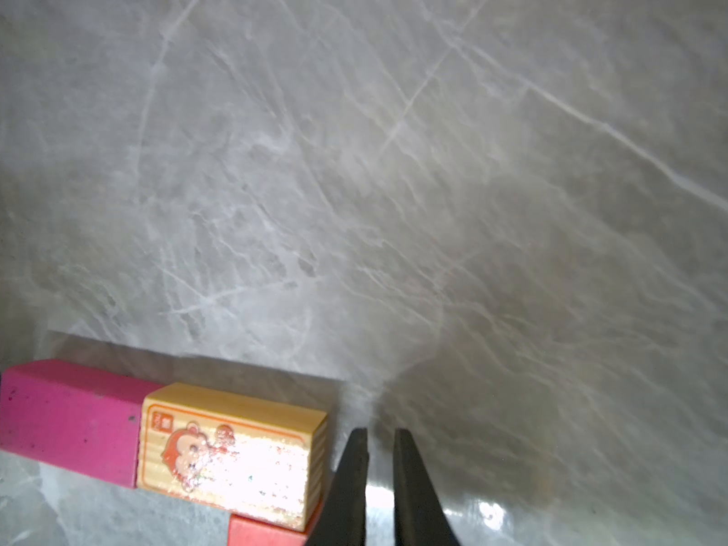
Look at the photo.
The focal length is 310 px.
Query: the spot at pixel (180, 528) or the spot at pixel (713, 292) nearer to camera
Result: the spot at pixel (713, 292)
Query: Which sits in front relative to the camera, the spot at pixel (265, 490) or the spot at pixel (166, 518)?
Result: the spot at pixel (265, 490)
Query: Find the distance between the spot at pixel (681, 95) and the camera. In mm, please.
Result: 85 millimetres
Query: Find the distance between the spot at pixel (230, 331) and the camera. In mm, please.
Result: 116 millimetres
